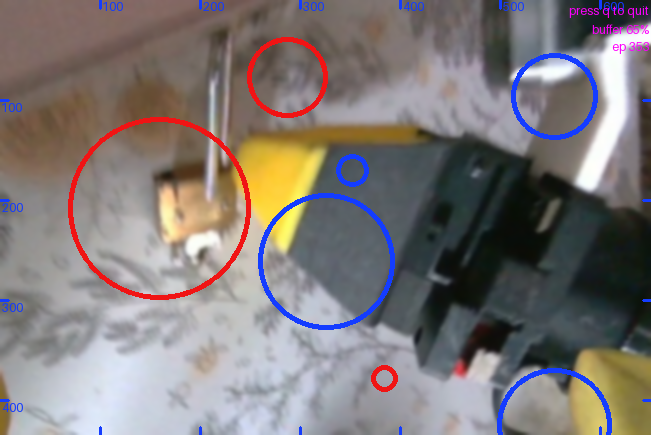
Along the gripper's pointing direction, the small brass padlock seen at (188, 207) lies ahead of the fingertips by 11.0 centimetres.
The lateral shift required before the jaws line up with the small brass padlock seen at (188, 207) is 3.4 centimetres to the left.
